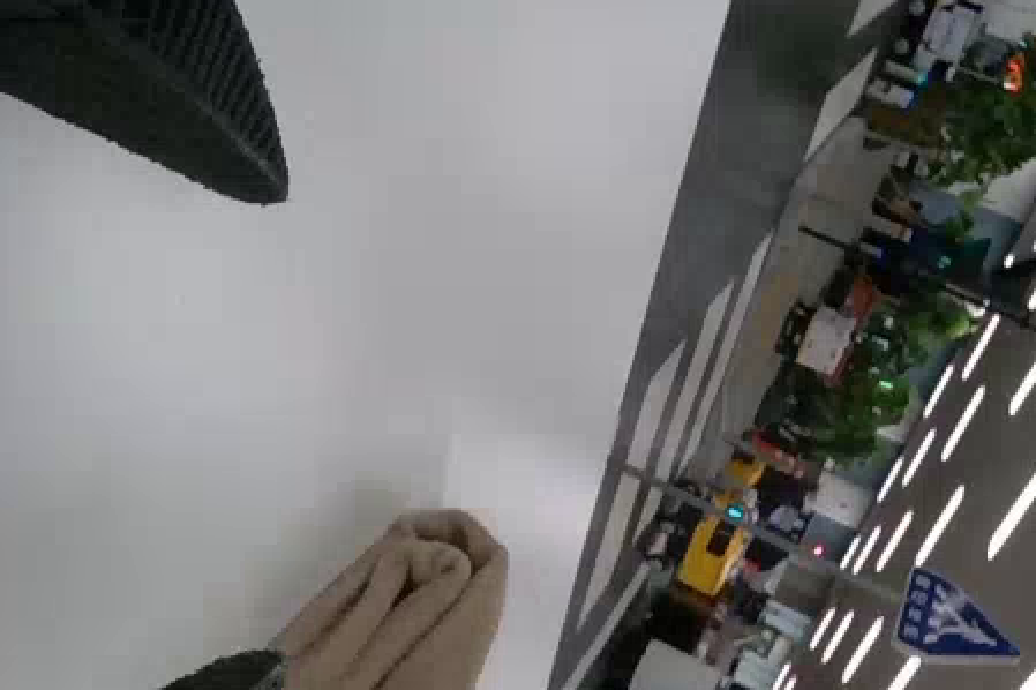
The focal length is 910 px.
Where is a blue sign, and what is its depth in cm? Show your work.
Position in the image: (940, 624)
Endpoints: (904, 607), (1000, 633)
Span in pixels = sqrt((1000 - 904)^2 + (633 - 607)^2) = 99 px
True span ≈ 40.9 cm
Distance from the camera = focal length * true span / span in pixels = 910 * 40.9 / 99 = 375.9 cm
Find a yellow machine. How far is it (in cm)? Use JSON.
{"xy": [709, 578], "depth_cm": 775.8}
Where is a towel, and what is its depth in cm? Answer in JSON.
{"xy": [386, 651], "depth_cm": 38.0}
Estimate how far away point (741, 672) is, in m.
10.885
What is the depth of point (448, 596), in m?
0.400
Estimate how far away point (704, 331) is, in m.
5.918
